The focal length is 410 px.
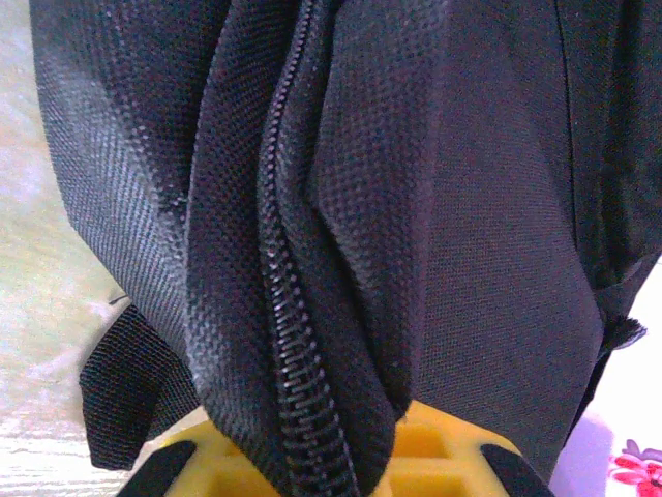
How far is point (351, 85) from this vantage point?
6.1cm

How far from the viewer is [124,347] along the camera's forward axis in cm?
11.6

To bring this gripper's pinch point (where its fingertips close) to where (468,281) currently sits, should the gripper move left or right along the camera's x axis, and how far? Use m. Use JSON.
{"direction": "right", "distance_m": 0.052}

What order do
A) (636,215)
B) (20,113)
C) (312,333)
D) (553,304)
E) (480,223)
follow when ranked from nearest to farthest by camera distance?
(312,333), (20,113), (480,223), (553,304), (636,215)

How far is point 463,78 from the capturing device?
15.5 cm

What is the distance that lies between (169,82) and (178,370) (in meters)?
0.09

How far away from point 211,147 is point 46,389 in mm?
91

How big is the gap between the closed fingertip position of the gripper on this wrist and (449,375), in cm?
7.9

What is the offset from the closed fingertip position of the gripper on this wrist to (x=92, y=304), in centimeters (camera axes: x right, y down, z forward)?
(-6.7, -1.4, 1.6)

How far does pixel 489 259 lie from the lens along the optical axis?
6.44 inches

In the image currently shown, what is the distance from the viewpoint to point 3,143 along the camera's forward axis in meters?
0.09

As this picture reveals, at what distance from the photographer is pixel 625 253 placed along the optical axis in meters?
0.24

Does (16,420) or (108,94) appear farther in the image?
(16,420)

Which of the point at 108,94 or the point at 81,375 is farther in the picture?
the point at 81,375

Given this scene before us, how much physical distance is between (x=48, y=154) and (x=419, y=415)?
101 millimetres

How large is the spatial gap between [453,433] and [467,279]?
3.89 inches

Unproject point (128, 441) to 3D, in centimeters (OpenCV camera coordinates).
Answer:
(-5.9, 5.6, 11.7)

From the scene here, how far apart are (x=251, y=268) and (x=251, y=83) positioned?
31 mm

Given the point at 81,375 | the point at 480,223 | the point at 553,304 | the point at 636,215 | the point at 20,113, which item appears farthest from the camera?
the point at 636,215

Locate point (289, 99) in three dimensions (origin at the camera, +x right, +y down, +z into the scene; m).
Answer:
(-0.007, -0.023, 0.064)

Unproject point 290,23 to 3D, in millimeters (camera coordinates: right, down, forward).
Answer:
(-7, -39, 70)

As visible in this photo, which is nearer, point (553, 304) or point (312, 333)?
point (312, 333)

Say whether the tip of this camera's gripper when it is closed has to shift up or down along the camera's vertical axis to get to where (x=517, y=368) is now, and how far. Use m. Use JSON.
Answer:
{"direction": "down", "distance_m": 0.023}

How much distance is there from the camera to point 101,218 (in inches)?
3.07

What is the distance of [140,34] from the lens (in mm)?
65

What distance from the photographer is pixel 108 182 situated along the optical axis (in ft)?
0.23

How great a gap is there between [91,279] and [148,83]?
0.07m
